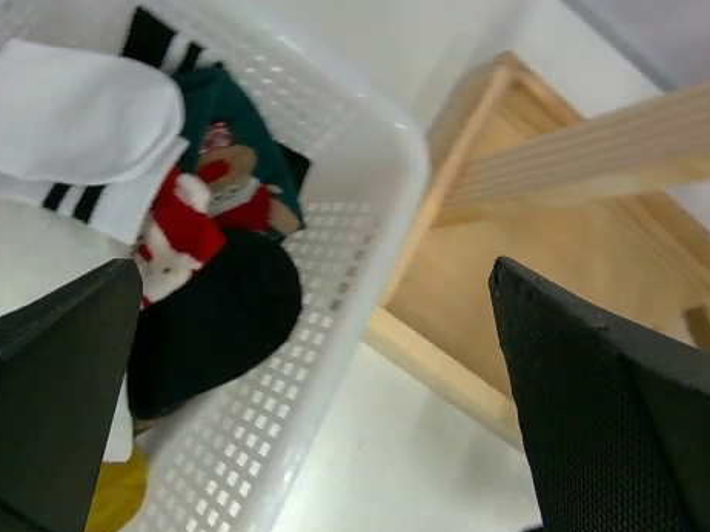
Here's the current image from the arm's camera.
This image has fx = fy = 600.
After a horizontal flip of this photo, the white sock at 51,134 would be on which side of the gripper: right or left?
right

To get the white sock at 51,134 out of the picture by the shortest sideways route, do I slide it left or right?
left

